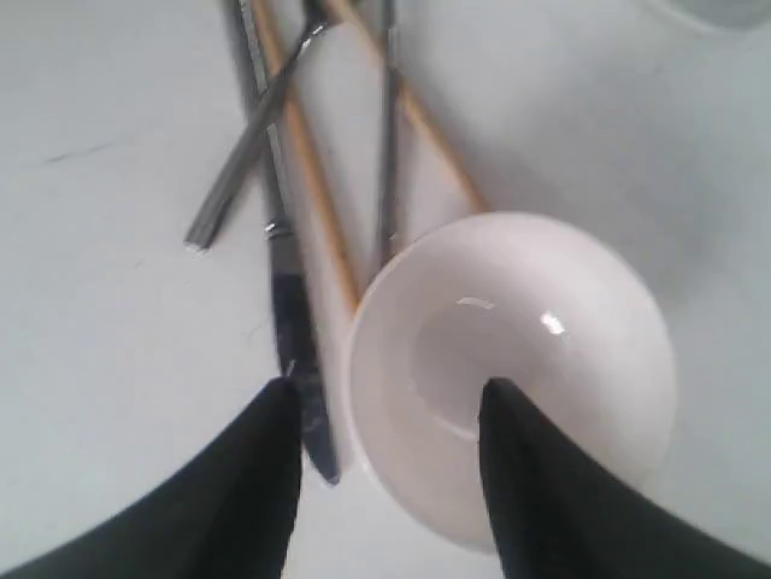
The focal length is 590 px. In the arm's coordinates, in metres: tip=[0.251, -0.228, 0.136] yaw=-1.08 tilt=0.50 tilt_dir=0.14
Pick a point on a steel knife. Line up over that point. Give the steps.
Steel knife: at (295, 339)
Spot straight below the gripper: (348, 386)
Error right in the image: about -0.015 m
Error up in the image: about 0.014 m
Image right, in the arm's axes = (cos(yaw), sin(yaw)) = (cos(-1.08), sin(-1.08)) = (0.471, -0.882)
Image up, in the arm's axes = (-sin(yaw), cos(yaw)) = (0.882, 0.471)
Move = error right * image right + error up * image up = -0.015 * (0.471, -0.882) + 0.014 * (0.882, 0.471) = (0.005, 0.020) m
New position = tip + move = (0.251, -0.228) + (0.005, 0.020) = (0.256, -0.208) m
Distance to move = sqrt(0.005^2 + 0.020^2) = 0.021 m
Lined up to begin with (within 0.02 m)? 0.021 >= 0.02, so no
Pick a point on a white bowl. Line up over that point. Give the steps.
White bowl: at (518, 363)
Spot straight below the gripper: (348, 386)
Error right in the image: about 0.070 m
Error up in the image: about 0.004 m
Image right, in the arm's axes = (cos(yaw), sin(yaw)) = (cos(-1.08), sin(-1.08)) = (0.471, -0.882)
Image up, in the arm's axes = (-sin(yaw), cos(yaw)) = (0.882, 0.471)
Move = error right * image right + error up * image up = 0.070 * (0.471, -0.882) + 0.004 * (0.882, 0.471) = (0.036, -0.060) m
New position = tip + move = (0.251, -0.228) + (0.036, -0.060) = (0.287, -0.288) m
Distance to move = sqrt(0.036^2 + (-0.060)^2) = 0.070 m
Lined up to begin with (within 0.02 m)? 0.070 >= 0.02, so no
